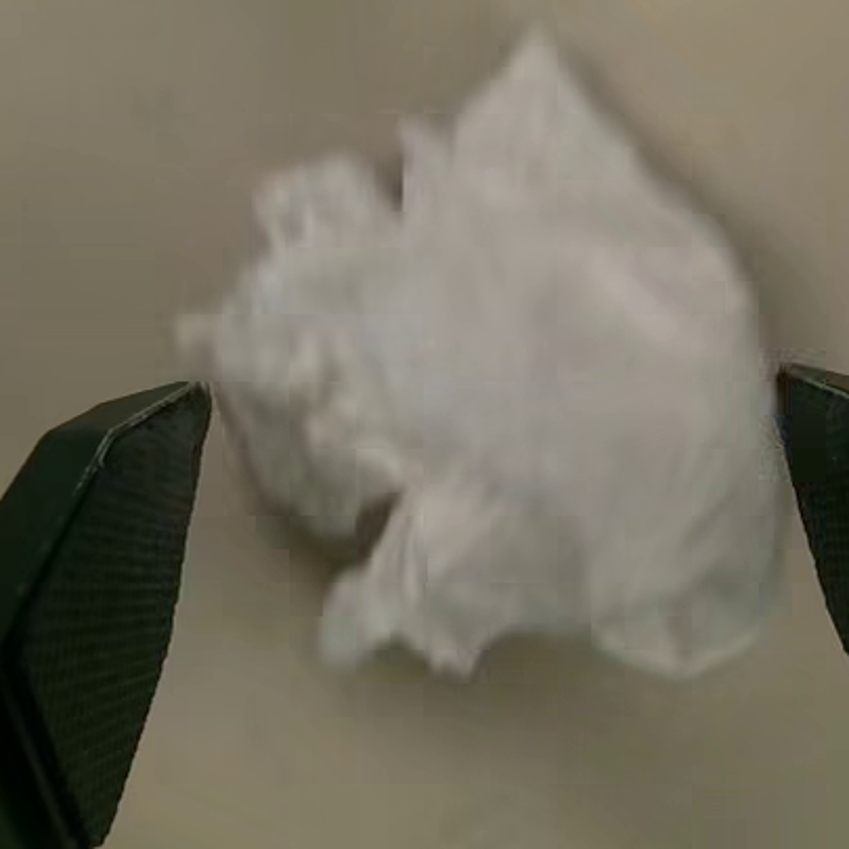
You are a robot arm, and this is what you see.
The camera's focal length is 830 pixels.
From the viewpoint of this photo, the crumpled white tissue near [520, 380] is 3.9 in away.
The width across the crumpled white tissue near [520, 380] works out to 2.6 in.
